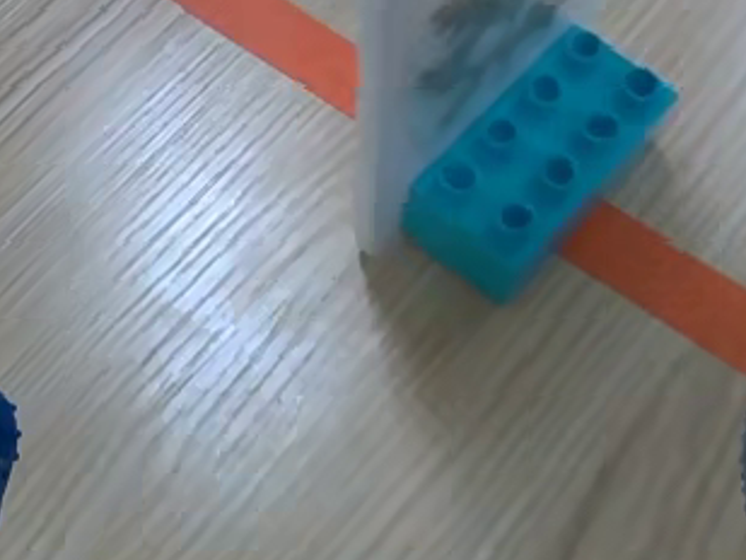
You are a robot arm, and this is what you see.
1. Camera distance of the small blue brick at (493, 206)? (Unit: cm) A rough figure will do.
21 centimetres
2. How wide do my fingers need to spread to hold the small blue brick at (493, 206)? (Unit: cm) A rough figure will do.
3 centimetres
